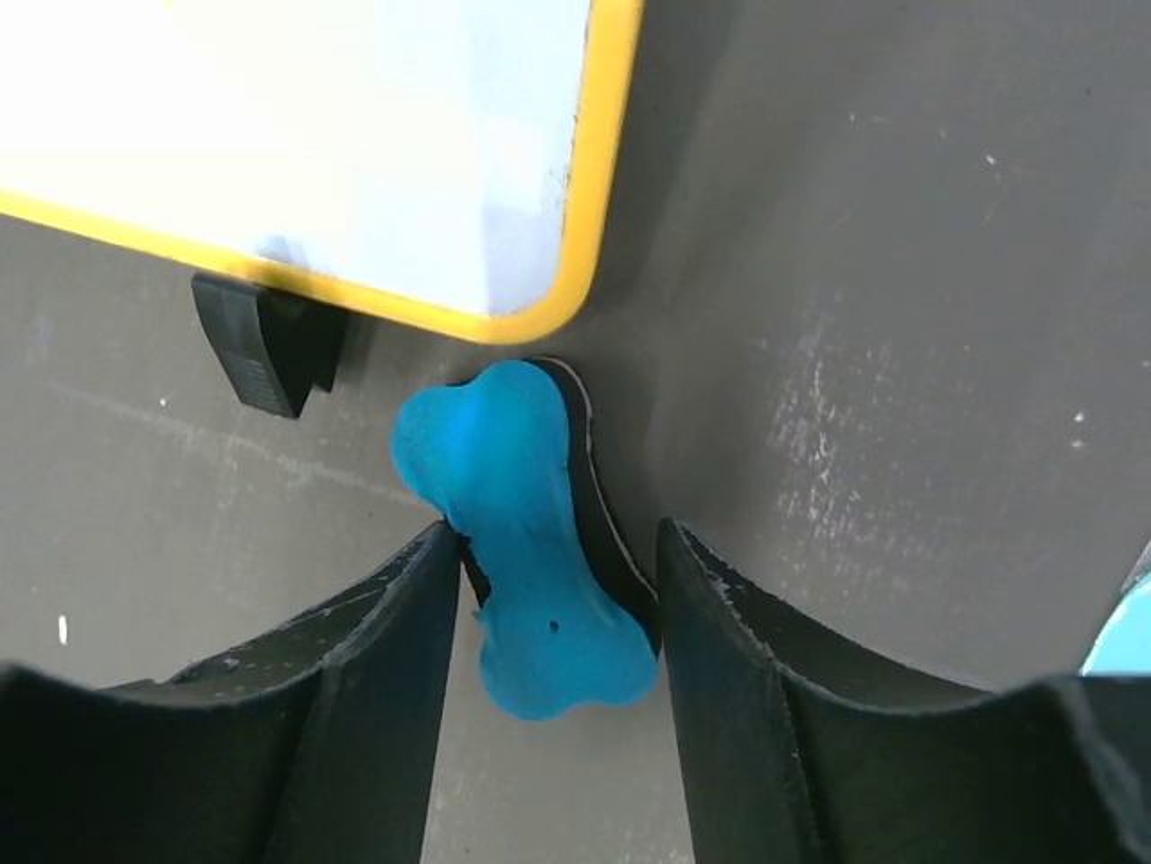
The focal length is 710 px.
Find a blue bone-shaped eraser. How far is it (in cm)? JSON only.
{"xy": [524, 576], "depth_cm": 14.3}
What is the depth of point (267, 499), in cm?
17.0
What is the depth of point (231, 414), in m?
0.17
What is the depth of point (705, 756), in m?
0.10
